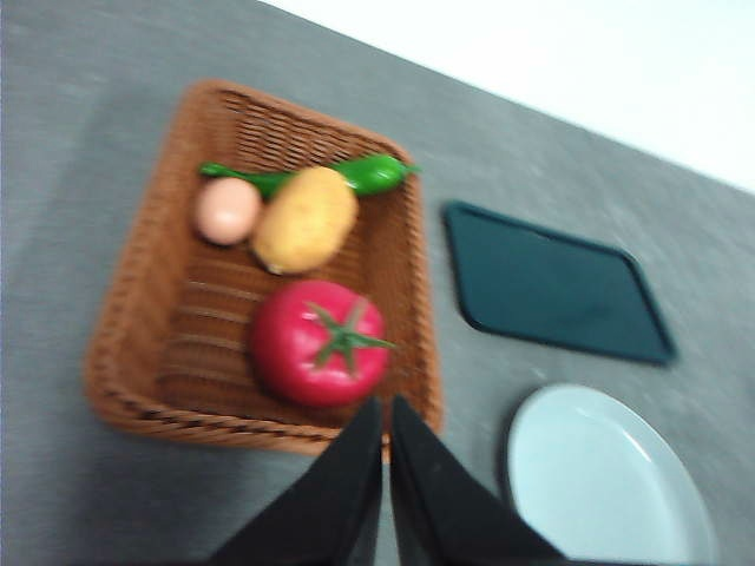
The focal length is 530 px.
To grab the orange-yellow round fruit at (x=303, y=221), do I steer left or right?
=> Left, judging by the image.
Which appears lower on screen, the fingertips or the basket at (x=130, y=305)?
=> The fingertips are lower in the image.
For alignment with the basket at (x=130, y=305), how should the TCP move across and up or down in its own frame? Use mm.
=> Aligning the claw with the basket at (x=130, y=305) in the end effector's frame takes 136 mm left and 39 mm down.
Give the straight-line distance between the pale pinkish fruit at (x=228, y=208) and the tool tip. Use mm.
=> The pale pinkish fruit at (x=228, y=208) is 283 mm away.
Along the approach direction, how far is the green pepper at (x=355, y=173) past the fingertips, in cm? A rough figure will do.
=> About 34 cm along the axis.
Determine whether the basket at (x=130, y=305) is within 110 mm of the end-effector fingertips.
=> no
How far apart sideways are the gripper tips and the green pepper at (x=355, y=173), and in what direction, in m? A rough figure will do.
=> About 0.03 m left, I think.
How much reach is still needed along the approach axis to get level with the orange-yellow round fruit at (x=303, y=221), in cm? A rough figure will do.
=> 25 cm ahead.
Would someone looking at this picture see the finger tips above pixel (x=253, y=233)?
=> No.
